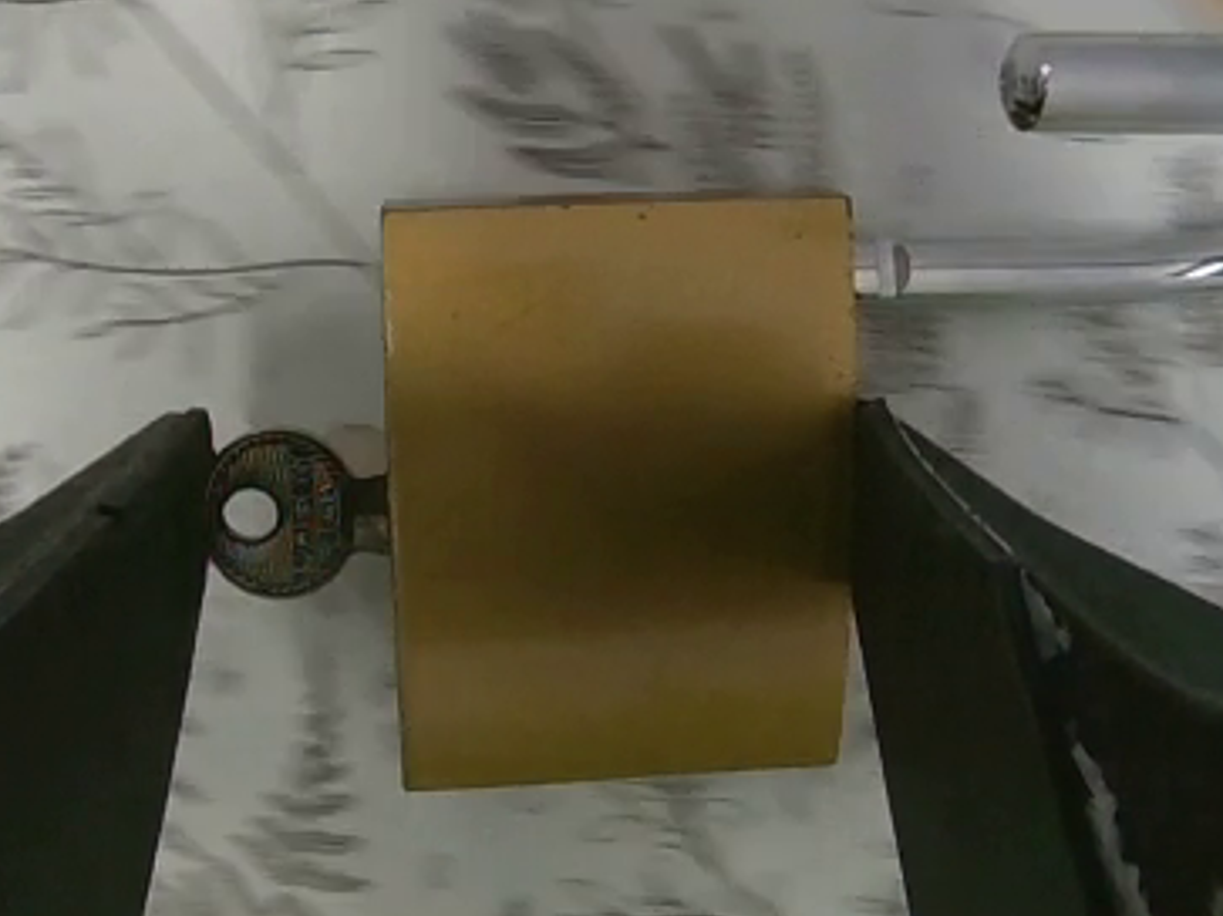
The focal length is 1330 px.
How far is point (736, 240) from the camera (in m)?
0.137
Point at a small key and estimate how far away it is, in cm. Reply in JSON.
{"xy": [331, 513], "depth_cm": 14.6}
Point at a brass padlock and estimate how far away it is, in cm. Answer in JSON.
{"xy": [608, 503], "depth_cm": 14.1}
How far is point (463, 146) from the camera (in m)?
0.157
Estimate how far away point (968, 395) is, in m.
0.156
